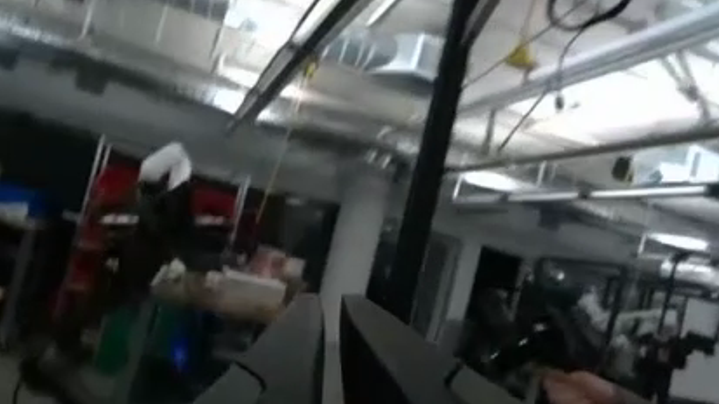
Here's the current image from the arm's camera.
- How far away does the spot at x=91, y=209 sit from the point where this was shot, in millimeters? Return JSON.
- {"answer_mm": 4622}
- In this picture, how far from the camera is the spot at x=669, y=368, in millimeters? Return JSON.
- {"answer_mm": 5010}
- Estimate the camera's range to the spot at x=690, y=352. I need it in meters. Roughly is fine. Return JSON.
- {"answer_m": 5.05}
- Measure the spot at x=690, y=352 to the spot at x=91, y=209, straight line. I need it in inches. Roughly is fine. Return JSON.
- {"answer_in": 207}
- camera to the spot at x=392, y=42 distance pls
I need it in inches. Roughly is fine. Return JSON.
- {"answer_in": 170}
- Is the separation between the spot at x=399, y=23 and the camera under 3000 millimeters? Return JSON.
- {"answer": false}
